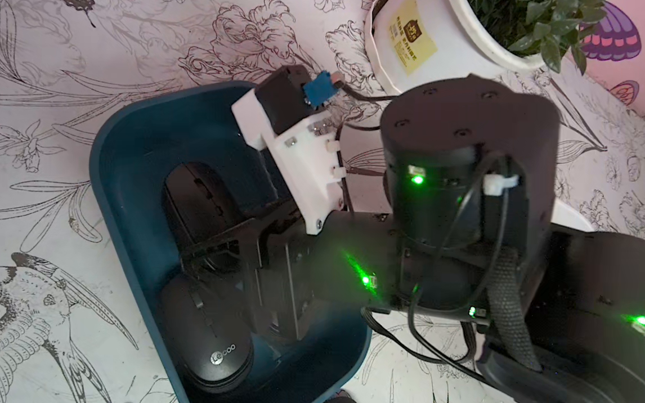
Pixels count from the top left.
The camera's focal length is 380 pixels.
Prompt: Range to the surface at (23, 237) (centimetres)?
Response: 27.3 cm.

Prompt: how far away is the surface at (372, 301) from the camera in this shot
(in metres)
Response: 0.222 m.

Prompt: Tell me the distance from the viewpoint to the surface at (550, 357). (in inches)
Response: 6.5 in.

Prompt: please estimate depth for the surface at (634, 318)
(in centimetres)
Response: 16.2 cm.

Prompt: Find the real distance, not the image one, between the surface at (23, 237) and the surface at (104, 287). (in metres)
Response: 0.064 m.

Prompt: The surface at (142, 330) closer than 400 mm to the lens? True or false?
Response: True.

